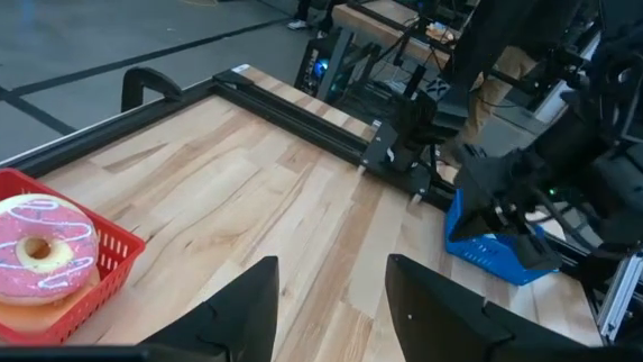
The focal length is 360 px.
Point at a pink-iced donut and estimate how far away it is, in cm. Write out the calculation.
Position in the image: (30, 237)
Opposite edges: (30, 195), (30, 305)
Span in pixels = 305 − 195 = 110 px
True span ≈ 7.8 cm
Distance from the camera = focal length × true span / span in pixels = 360 × 7.8 / 110 = 25.5 cm
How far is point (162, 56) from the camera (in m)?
2.723
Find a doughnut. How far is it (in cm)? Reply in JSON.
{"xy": [28, 319], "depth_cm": 25.8}
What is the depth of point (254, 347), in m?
0.073
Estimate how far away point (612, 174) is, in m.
0.318
